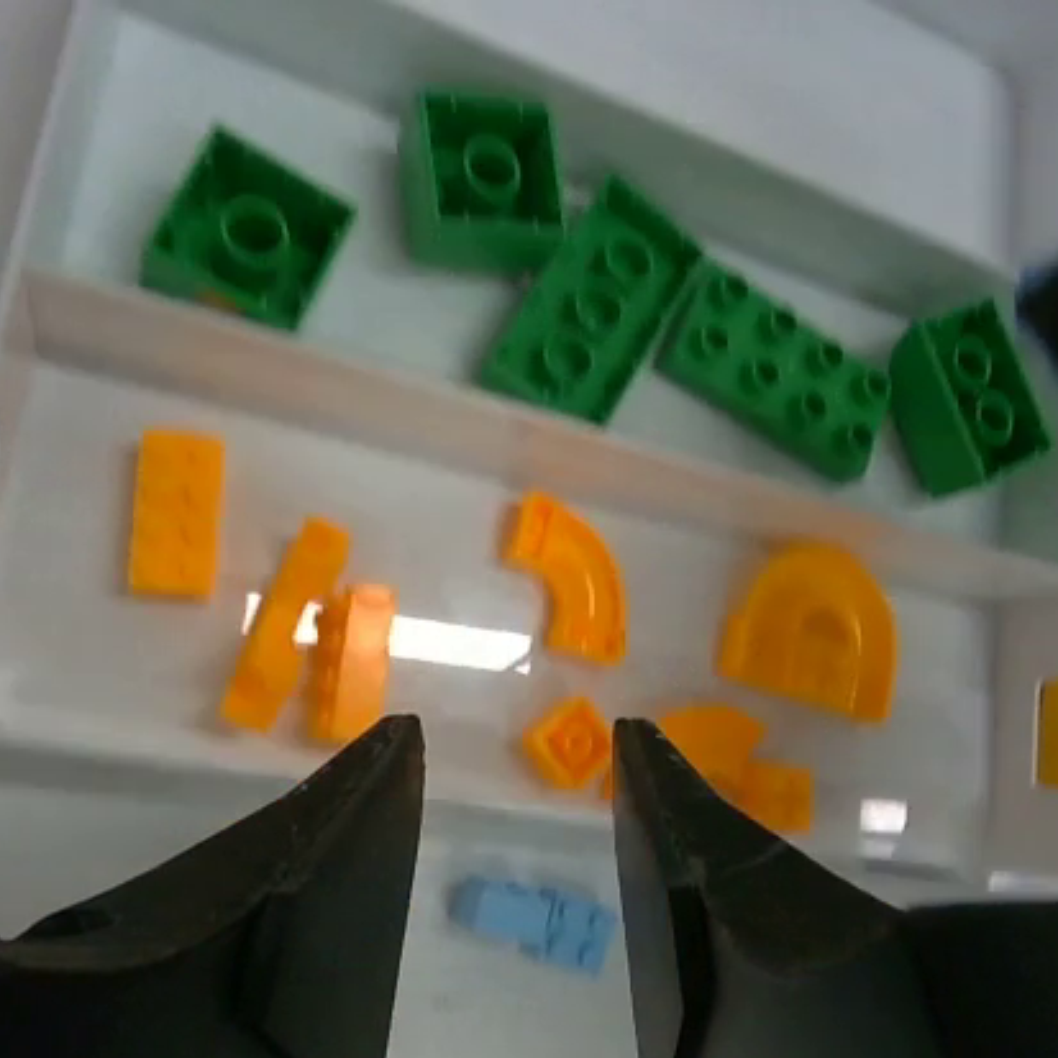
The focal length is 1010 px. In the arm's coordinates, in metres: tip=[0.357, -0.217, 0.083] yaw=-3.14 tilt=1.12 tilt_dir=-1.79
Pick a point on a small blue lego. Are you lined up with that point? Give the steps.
Small blue lego: at (559, 928)
Spot straight below the gripper: (397, 763)
Error right in the picture ≈ 0.035 m
Error up in the picture ≈ -0.035 m
Picture right, in the arm's axes = (cos(yaw), sin(yaw)) = (cos(-3.14), sin(-3.14)) = (-1.000, -0.002)
Picture up, in the arm's axes = (-sin(yaw), cos(yaw)) = (0.002, -1.000)
Move = error right × picture right + error up × picture up = 0.035 × (-1.000, -0.002) + (-0.035) × (0.002, -1.000) = (-0.035, 0.035) m
New position = tip + move = (0.357, -0.217) + (-0.035, 0.035) = (0.322, -0.182) m
Length of the move = √((-0.035)² + 0.035²) = 0.049 m
Lined up (within 0.02 m)? 0.049 ≥ 0.02, so no
